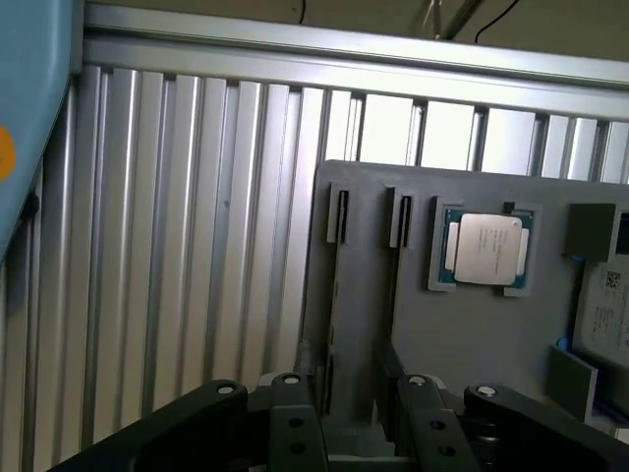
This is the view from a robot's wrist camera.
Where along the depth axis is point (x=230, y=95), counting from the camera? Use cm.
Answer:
24.9 cm
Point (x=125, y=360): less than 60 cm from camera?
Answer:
yes
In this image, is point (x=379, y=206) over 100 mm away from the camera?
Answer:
yes
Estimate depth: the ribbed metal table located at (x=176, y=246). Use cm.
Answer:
25.3 cm
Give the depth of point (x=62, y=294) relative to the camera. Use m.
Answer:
0.255 m
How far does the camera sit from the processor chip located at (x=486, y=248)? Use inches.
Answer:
9.1 in
